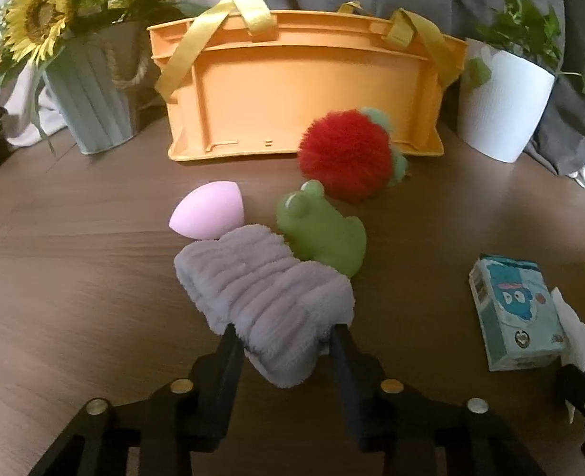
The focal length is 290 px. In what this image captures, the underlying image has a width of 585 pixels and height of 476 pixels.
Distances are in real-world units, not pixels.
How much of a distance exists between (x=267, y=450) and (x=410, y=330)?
0.098 meters

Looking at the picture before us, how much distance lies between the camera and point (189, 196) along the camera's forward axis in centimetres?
18.2

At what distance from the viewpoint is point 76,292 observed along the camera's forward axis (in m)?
0.159

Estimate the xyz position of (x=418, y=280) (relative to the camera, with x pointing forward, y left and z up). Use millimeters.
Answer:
(174, -81, -26)

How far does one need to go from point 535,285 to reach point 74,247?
335mm

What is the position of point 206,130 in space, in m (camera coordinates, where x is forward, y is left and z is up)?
(0.250, 0.079, 0.100)

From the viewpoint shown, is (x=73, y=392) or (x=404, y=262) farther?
(x=404, y=262)

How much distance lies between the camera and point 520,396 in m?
0.111

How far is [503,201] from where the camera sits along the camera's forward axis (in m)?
0.251

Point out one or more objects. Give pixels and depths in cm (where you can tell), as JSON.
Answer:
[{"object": "fuzzy lilac cloth band", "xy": [262, 292]}, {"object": "white plant pot", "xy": [504, 94], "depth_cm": 26.1}, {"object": "pink egg-shaped sponge", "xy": [209, 212], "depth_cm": 17.7}, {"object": "green frog toy", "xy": [322, 232], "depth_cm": 16.0}, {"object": "round wooden table", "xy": [52, 267], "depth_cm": 17.4}, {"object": "green fringe", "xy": [378, 119], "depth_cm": 21.6}]

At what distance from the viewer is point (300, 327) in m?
0.108

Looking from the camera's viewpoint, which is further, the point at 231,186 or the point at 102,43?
the point at 102,43

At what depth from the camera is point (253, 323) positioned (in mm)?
106

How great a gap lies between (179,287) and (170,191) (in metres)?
0.109

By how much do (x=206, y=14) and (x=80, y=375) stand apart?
0.842 ft

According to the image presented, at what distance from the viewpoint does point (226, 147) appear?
263 mm

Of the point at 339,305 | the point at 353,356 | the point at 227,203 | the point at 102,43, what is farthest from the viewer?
the point at 102,43

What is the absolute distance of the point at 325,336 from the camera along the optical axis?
0.368 feet
